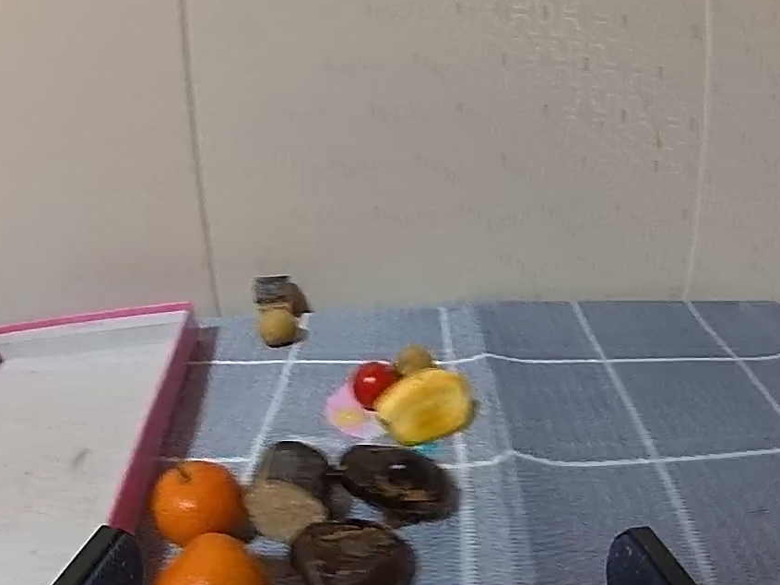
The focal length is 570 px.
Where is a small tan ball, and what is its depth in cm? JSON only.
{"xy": [277, 325], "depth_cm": 38.9}
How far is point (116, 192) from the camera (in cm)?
41.1
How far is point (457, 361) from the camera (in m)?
0.363
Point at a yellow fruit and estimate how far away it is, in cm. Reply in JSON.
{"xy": [430, 407], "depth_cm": 29.1}
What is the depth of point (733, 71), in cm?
34.3
